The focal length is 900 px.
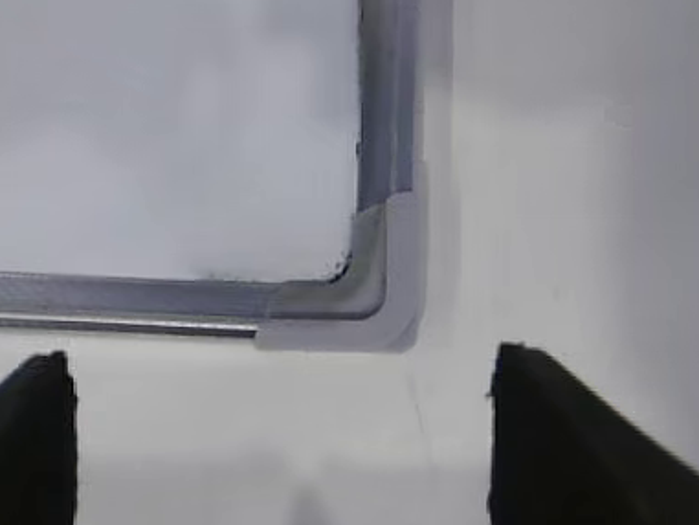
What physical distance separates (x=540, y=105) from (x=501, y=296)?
6.2cm

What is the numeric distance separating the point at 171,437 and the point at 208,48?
125 millimetres

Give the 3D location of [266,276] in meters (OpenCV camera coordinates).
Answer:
(-0.026, 0.004, 0.281)

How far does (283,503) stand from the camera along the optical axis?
0.910 feet

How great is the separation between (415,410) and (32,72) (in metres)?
0.165

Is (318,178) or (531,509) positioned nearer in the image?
(531,509)

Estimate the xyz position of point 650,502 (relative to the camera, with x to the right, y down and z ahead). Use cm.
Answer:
(2.7, 2.2, 8.5)

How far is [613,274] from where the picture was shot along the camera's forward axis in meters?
0.284

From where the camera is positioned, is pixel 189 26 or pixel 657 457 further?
pixel 189 26

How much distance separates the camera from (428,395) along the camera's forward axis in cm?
28.0

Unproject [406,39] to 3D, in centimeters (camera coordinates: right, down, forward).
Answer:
(1.8, -7.1, 28.3)

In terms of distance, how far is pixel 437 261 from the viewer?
284 millimetres

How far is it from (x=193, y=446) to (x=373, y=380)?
5.9 cm

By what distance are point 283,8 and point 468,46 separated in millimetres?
61

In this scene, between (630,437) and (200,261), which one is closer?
(630,437)

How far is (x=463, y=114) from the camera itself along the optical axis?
28.8 cm

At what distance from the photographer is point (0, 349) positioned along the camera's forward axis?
283mm

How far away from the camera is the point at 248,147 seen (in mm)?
286

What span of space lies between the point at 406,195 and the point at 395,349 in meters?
0.047

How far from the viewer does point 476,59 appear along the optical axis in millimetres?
290

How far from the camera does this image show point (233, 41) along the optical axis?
0.948 ft
